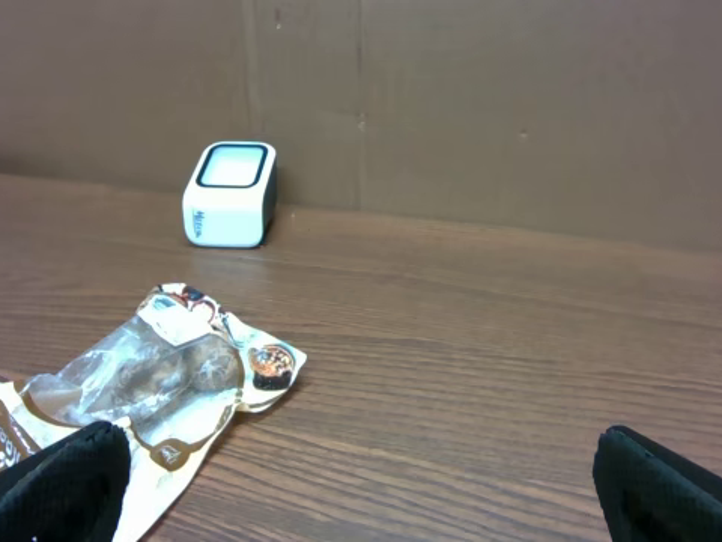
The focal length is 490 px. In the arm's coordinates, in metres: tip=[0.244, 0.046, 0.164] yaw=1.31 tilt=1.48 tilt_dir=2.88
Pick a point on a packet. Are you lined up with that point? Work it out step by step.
Packet: at (185, 368)
Spot straight below the gripper: below the picture
Offset right in the picture: about -0.120 m
Offset up in the picture: about 0.184 m
Picture right, in the arm's axes = (cos(yaw), sin(yaw)) = (cos(1.31), sin(1.31)) = (0.258, 0.966)
Picture up, in the arm's axes = (-sin(yaw), cos(yaw)) = (-0.966, 0.258)
Move = offset right * picture right + offset up * picture up = -0.120 * (0.258, 0.966) + 0.184 * (-0.966, 0.258) = (-0.209, -0.068) m
Target = tip + move = (0.244, 0.046) + (-0.209, -0.068) = (0.035, -0.022) m
Length of the move = sqrt((-0.209)^2 + (-0.068)^2) = 0.220 m
Lined up (within 0.02 m)? 0.220 >= 0.02, so no
